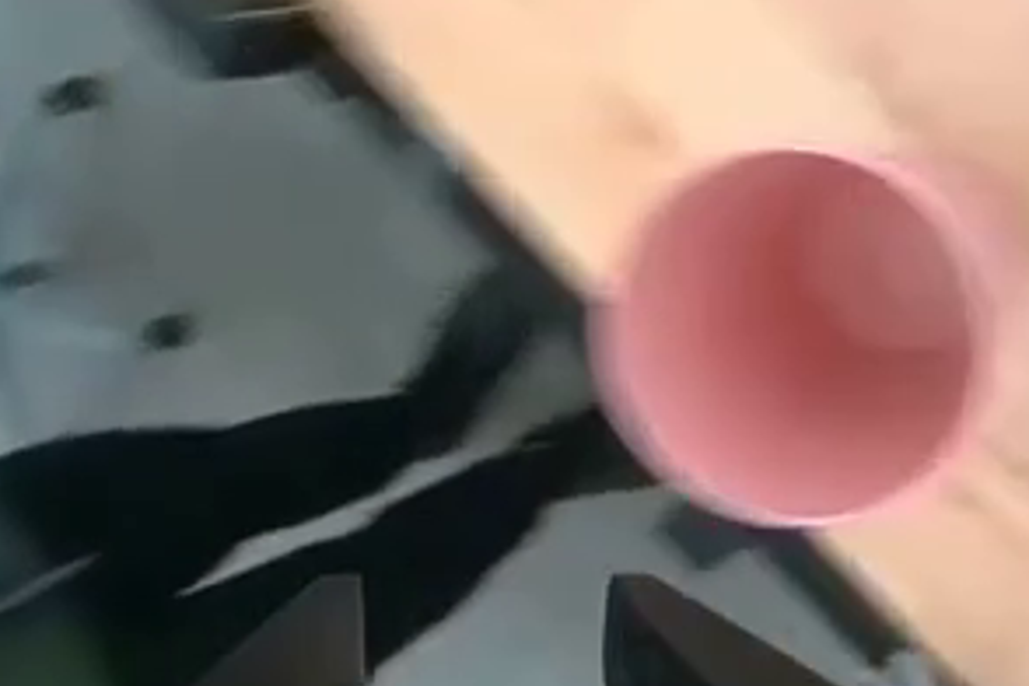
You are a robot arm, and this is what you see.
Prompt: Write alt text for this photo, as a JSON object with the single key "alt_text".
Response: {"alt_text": "Blurry wrist-camera view looking into an empty pink cup by the edge of a pale wood-coloured surface, with dark gripper tips at the bottom."}

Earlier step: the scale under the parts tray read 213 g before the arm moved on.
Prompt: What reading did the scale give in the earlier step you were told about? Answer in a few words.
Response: 213 g

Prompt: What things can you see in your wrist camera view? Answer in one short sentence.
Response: A pink cup, a pale wood-coloured surface, a blurry grey and black area beside it, and two dark gripper tips.

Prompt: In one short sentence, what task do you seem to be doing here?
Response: I may be moving towards or over an open container, but a single blurry frame doesn't show the exact task.

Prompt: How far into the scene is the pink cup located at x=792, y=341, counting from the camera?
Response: 11.9 inches

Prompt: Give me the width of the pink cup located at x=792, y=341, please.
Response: 2.9 inches

